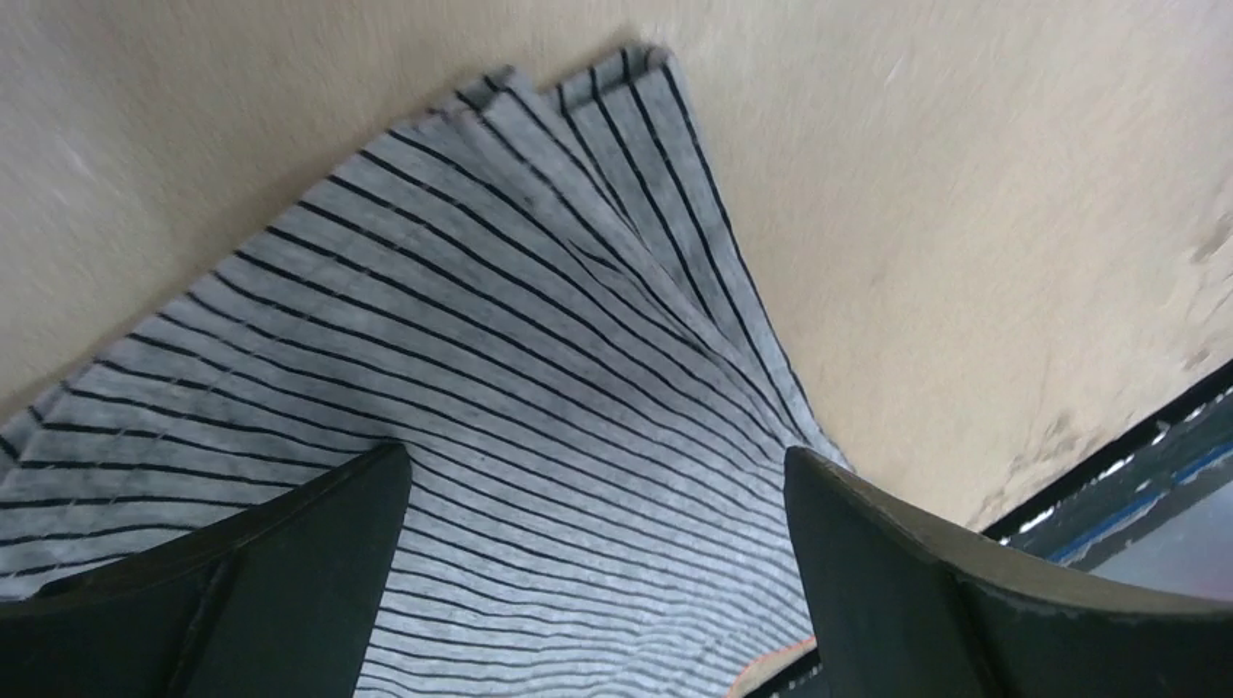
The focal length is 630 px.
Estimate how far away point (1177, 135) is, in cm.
18.1
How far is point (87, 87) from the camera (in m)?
0.09
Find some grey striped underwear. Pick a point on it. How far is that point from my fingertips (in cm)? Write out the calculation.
Where the fingertips would meet: pixel (593, 455), depth ≈ 14.8 cm
Grey striped underwear: pixel (490, 309), depth ≈ 13.5 cm
Forward = object depth - fingertip depth = 13.5 - 14.8 = -1.3 cm
Right of the fingertips ≈ -2.1 cm
Down from the fingertips ≈ -3.4 cm
Total distance = sqrt(forward^2 + right^2 + down^2) = sqrt((-1.3)^2 + (-2.1)^2 + (-3.4)^2) = 4.2 cm
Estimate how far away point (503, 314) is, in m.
0.14
